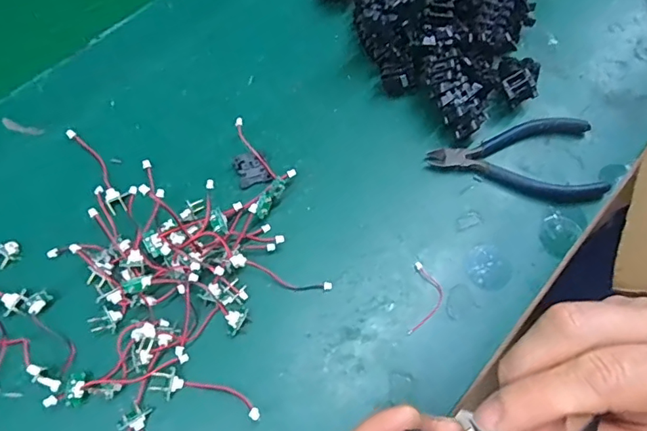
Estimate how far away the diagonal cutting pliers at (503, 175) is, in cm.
33.8
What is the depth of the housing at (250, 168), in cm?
32.3
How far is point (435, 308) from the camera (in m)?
0.296
